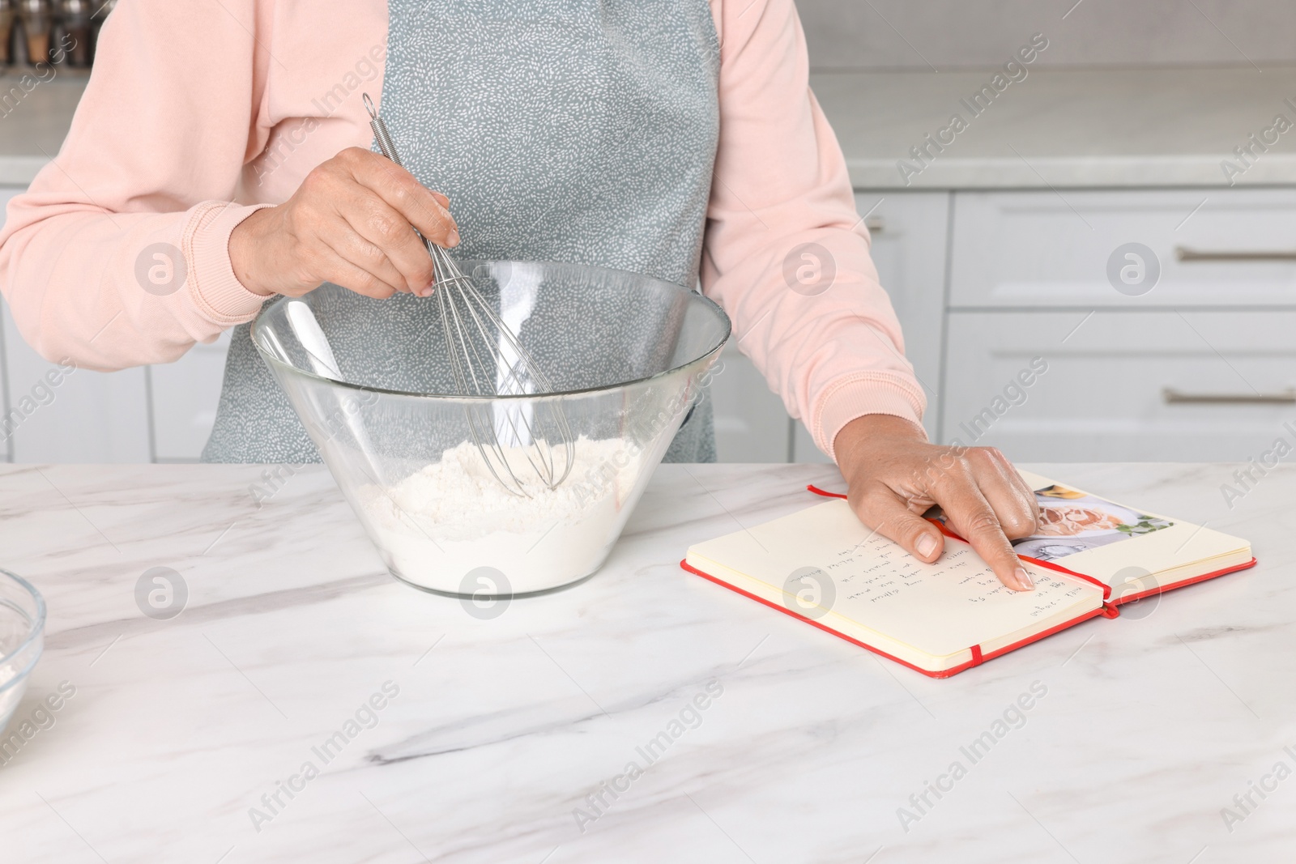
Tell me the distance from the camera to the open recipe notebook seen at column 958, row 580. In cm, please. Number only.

106.5

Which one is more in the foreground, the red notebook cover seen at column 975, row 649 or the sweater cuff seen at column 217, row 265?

red notebook cover

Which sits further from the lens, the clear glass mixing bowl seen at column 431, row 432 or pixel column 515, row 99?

pixel column 515, row 99

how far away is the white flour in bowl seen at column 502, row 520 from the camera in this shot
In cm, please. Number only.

102.9

